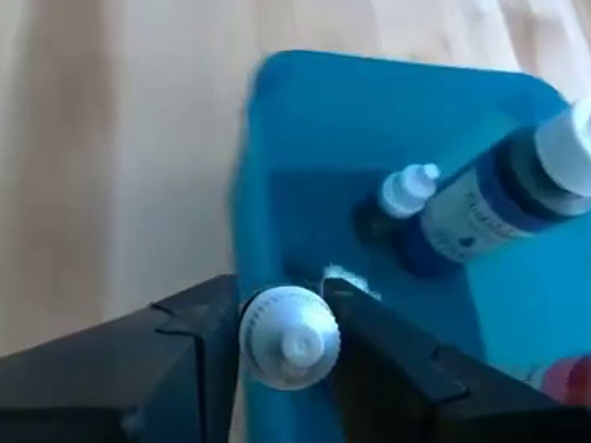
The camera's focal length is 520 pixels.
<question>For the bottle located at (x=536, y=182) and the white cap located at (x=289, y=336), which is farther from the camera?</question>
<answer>the bottle</answer>
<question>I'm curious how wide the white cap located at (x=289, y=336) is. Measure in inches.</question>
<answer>0.7in</answer>
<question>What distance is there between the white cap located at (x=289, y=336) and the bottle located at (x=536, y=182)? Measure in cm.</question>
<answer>12.3cm</answer>
